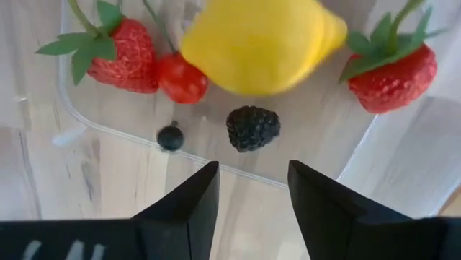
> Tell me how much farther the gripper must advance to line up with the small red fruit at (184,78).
2.0 centimeters
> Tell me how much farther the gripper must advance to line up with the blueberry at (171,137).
3.4 centimeters
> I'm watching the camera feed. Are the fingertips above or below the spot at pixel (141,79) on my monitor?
below
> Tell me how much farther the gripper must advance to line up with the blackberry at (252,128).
1.9 centimeters
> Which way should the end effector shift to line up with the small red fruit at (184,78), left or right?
left
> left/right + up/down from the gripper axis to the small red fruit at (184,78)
3.5 centimeters left, then 4.0 centimeters up
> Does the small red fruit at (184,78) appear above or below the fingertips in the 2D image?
above
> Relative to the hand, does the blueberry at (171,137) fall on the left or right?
left
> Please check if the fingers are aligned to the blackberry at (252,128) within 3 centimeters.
yes
